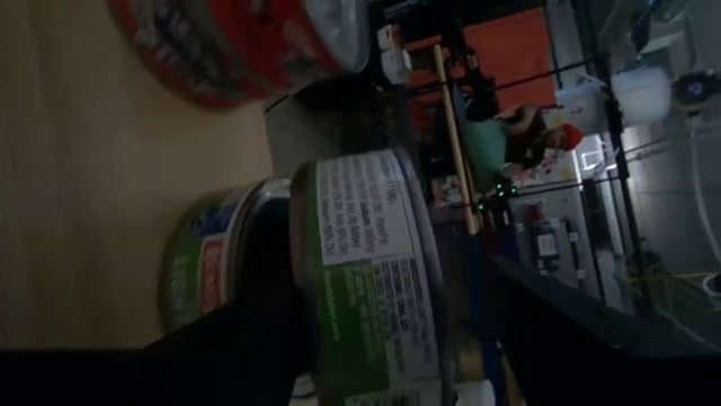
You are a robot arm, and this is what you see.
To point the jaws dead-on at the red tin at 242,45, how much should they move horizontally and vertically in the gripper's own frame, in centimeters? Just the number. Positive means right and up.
[-5.2, 6.3]

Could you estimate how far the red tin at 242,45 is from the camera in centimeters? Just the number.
12.5

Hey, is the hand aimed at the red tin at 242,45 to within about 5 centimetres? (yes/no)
No

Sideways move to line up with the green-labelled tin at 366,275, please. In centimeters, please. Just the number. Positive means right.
-1.0

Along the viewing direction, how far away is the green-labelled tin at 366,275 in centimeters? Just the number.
8.3

